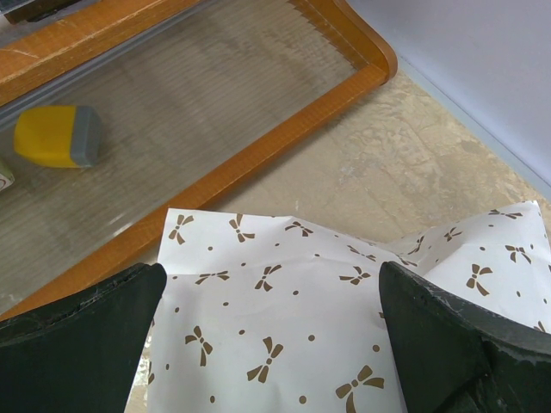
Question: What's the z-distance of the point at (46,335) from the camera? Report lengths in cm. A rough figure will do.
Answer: The camera is separated from the point at (46,335) by 8 centimetres.

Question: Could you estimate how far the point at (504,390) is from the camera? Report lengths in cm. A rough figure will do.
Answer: The distance from the camera to the point at (504,390) is 6 centimetres.

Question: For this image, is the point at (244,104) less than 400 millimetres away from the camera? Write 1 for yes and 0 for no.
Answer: 1

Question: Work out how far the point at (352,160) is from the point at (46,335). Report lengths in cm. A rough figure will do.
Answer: The estimated distance from the point at (46,335) to the point at (352,160) is 28 centimetres.

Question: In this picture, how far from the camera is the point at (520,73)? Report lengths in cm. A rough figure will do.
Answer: The point at (520,73) is at a depth of 30 centimetres.

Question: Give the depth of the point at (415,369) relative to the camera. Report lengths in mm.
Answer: The point at (415,369) has a depth from the camera of 108 millimetres.

